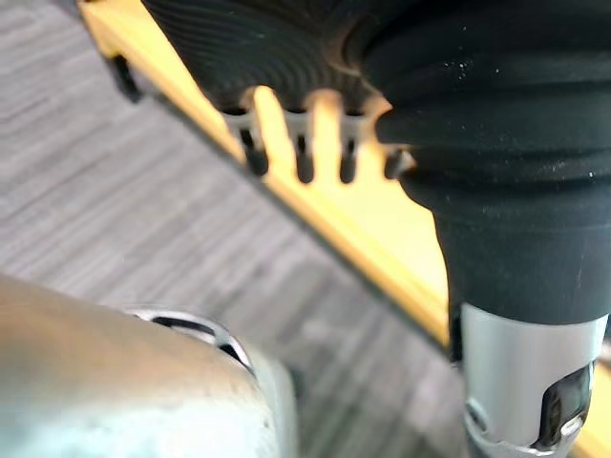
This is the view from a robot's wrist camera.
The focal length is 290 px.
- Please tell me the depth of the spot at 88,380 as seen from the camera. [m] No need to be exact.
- 0.08 m from the camera.
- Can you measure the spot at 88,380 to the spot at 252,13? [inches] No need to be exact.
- That's roughly 4 in.
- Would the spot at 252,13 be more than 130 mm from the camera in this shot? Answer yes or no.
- No
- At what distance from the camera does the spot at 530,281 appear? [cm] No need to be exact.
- Its depth is about 6 cm.
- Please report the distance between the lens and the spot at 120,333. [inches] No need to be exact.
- I'd say 4 in.
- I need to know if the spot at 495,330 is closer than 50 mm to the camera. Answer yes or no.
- No
